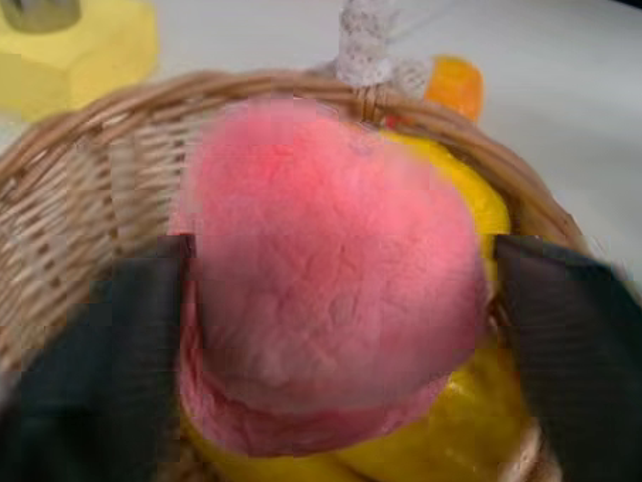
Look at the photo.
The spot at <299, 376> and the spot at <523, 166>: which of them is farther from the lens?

The spot at <523, 166>

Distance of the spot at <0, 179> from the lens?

7.0 in

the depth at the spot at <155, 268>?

3.2 in

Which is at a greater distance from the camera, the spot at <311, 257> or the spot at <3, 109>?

The spot at <3, 109>

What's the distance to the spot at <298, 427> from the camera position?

4.0 in

